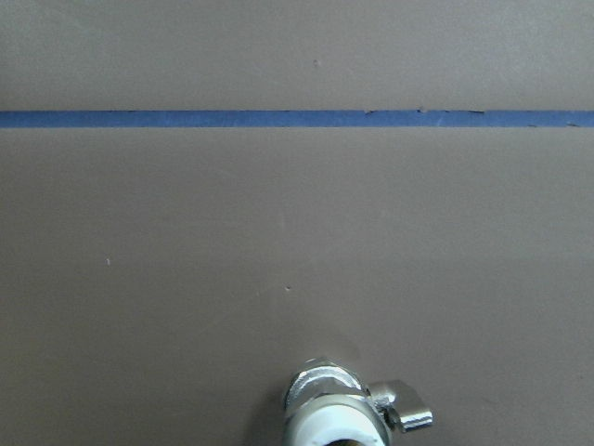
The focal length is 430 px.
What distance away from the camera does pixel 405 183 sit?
0.247 metres

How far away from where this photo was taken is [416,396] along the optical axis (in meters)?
0.238

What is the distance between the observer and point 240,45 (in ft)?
0.825

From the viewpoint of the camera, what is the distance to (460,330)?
241 millimetres

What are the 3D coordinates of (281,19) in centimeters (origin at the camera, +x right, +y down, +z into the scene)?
(-0.9, -12.0, 25.3)

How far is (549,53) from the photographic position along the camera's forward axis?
25.2cm

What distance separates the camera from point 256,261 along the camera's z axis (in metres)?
0.243

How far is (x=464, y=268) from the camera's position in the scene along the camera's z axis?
0.243 m

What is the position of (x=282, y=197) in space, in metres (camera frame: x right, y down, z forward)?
(-0.008, -0.016, 0.246)

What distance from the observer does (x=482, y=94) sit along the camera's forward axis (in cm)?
25.0

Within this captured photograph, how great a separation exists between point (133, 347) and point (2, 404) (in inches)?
3.08

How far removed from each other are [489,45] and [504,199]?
0.297 ft

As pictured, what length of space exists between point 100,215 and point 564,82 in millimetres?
279

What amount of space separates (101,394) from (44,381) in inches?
1.29

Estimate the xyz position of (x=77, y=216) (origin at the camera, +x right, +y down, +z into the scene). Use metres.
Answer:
(-0.124, -0.005, 0.244)

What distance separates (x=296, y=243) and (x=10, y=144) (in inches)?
6.82

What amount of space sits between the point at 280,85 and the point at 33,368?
21.0 cm

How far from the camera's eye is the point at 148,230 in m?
0.244
